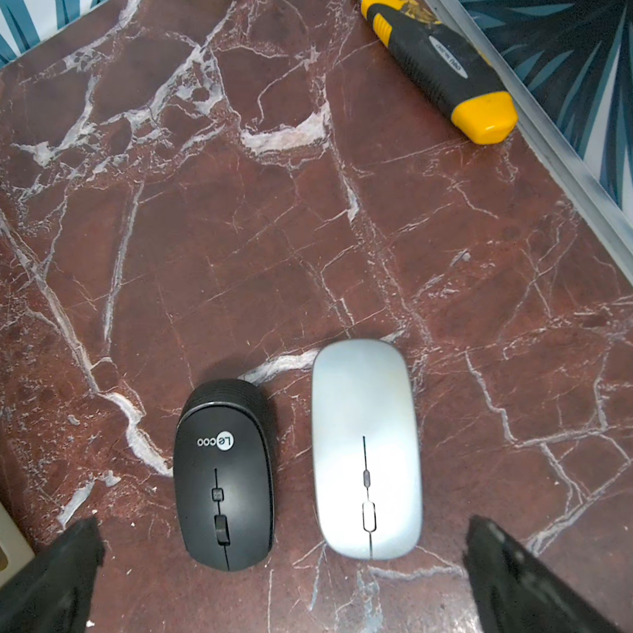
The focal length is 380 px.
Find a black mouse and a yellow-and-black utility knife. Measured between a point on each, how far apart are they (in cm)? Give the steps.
Black mouse: at (225, 475), depth ≈ 20.5 cm
Yellow-and-black utility knife: at (443, 69), depth ≈ 23.6 cm
Gap across the image ≈ 26.3 cm
Depth gap = 23.6 - 20.5 = 3.1 cm
Distance = √(gap across the image² + depth gap²) = √(26.3² + 3.1²) = 26.5 cm
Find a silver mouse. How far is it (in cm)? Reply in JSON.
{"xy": [366, 449], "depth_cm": 20.0}
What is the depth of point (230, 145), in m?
0.28
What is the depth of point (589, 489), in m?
0.20
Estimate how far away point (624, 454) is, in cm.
20.2
